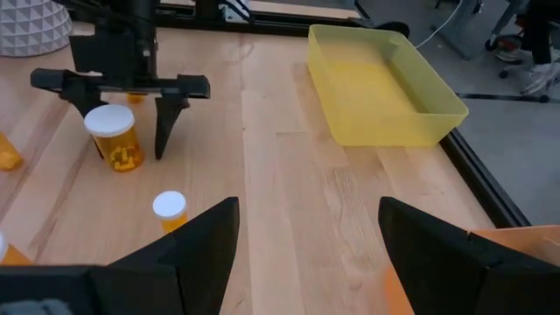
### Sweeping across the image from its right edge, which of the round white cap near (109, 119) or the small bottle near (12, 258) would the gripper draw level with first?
the round white cap

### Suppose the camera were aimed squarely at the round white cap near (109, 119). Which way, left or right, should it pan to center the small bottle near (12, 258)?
left

